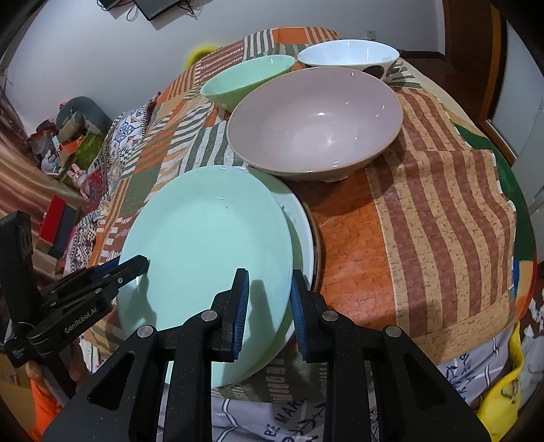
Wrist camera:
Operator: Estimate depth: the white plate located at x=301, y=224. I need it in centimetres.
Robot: Approximately 13.8 cm
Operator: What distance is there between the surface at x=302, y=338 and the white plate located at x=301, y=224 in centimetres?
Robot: Approximately 8.0 cm
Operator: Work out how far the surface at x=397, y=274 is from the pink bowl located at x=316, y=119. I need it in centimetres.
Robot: Approximately 17.3 cm
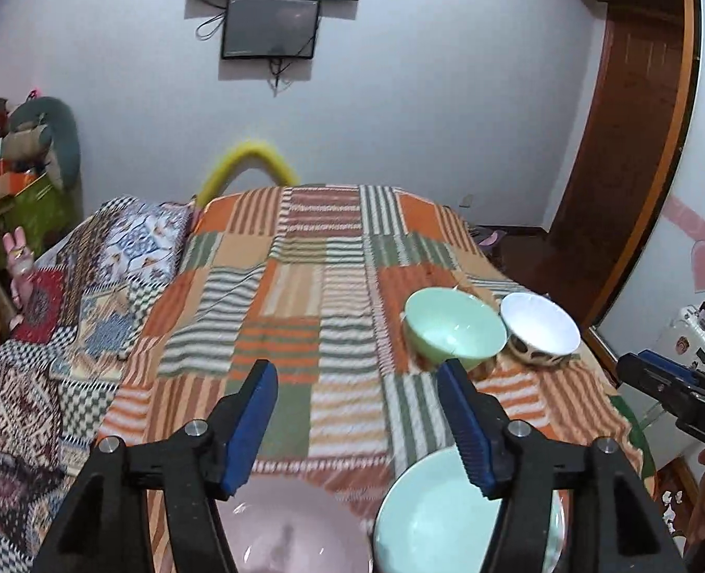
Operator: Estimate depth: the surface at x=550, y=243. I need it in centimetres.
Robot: Approximately 210.1 cm
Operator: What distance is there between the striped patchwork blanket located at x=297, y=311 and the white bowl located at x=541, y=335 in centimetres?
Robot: Approximately 39.7 cm
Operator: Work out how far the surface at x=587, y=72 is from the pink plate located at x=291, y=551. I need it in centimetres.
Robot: Approximately 268.7 cm
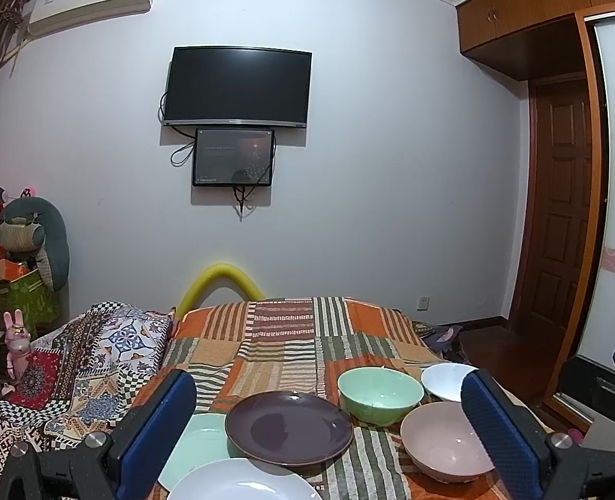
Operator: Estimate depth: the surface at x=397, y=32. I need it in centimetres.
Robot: Approximately 160.7 cm
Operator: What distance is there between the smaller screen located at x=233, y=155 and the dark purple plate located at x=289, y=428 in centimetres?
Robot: Approximately 131.6 cm
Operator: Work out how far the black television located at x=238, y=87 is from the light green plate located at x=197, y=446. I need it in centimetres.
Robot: Approximately 151.5 cm
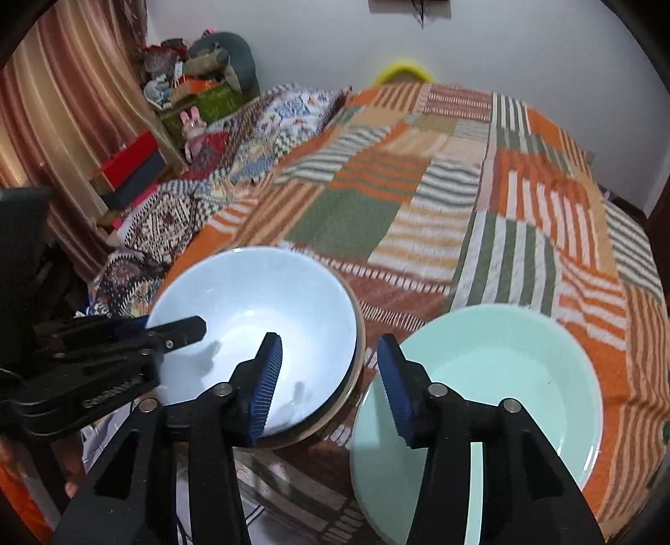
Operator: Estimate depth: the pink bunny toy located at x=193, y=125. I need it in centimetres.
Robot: Approximately 70.9 cm
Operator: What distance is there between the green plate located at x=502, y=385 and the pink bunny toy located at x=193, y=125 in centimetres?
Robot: Approximately 103.4 cm
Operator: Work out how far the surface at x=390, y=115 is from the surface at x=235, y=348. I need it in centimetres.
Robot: Approximately 61.0 cm
